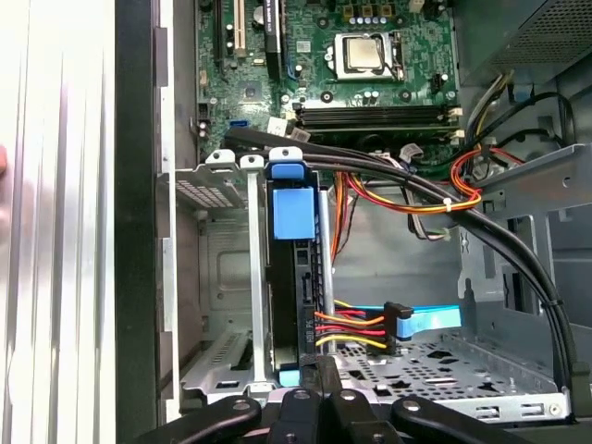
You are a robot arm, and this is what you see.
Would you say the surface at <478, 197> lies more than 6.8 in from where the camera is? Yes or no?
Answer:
yes
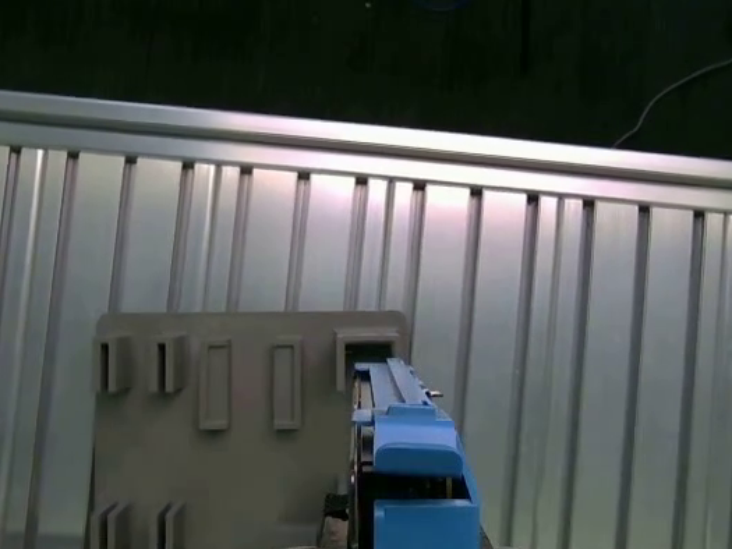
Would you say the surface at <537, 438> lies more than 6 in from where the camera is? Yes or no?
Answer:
yes
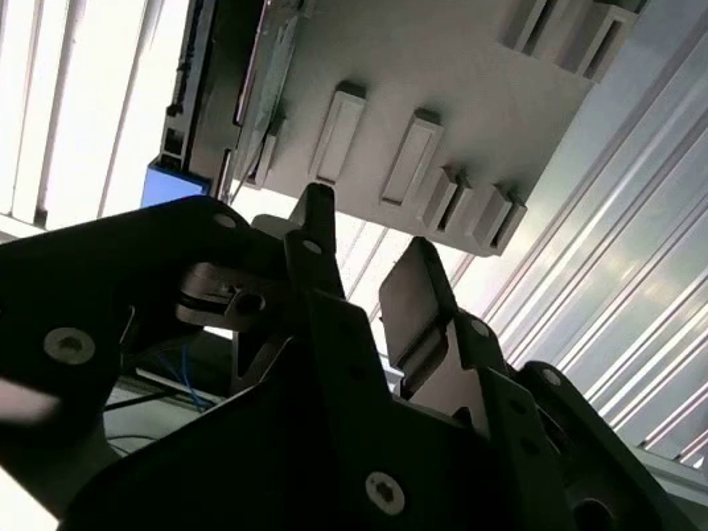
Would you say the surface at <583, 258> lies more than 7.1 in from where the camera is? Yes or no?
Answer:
yes
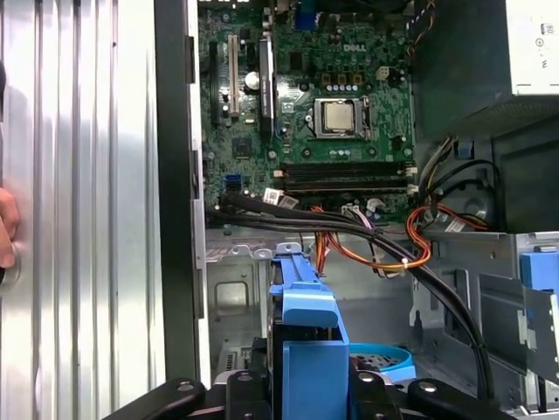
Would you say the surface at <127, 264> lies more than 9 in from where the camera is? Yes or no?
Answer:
yes
